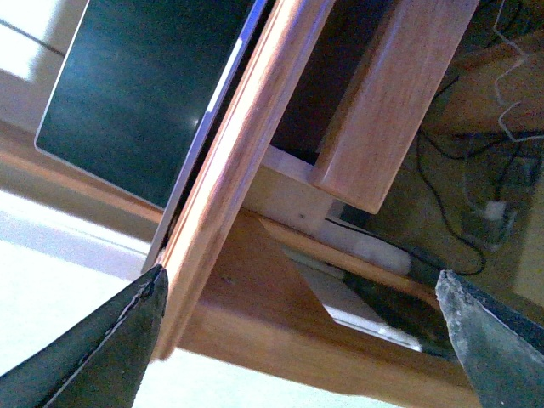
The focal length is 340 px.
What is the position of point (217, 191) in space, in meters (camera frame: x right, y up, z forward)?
(-0.031, 0.010, 0.192)

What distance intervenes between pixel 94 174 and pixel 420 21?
404 mm

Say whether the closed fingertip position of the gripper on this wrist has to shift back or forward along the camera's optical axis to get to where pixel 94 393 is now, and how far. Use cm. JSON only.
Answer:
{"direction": "back", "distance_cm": 3.5}

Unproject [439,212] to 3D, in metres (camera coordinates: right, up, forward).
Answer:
(0.499, -0.010, 1.001)

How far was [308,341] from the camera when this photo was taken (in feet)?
0.83

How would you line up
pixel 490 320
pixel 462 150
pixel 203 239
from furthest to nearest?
pixel 462 150 > pixel 203 239 > pixel 490 320

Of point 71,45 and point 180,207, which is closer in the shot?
point 180,207

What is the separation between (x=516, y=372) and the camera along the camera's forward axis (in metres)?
0.07

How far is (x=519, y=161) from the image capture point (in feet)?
2.72

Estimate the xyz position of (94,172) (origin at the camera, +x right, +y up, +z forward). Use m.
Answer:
(-0.230, 0.048, 0.438)

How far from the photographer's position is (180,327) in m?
0.21

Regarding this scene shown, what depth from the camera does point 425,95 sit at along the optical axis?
8.15 inches

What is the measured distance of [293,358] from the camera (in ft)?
0.82

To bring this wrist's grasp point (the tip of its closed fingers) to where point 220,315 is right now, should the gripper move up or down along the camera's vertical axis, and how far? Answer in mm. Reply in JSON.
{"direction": "down", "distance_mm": 51}

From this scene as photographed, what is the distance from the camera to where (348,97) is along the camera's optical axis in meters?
0.21

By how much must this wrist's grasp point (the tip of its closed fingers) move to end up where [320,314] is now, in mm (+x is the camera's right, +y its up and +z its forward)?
(35, -73, 200)

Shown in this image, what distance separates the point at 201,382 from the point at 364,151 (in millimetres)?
509

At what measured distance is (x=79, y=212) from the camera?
1.891 ft

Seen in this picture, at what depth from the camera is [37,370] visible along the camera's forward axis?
2.38 inches

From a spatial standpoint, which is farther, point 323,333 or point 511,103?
point 511,103

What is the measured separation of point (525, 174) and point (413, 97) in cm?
79.3

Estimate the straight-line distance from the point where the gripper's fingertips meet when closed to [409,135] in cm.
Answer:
14.9

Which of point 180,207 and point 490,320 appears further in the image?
point 180,207

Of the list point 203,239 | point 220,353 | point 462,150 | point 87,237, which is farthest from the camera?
point 462,150

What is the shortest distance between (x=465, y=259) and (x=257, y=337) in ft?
2.64

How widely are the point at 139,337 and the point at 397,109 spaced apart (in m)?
0.19

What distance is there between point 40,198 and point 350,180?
0.55m
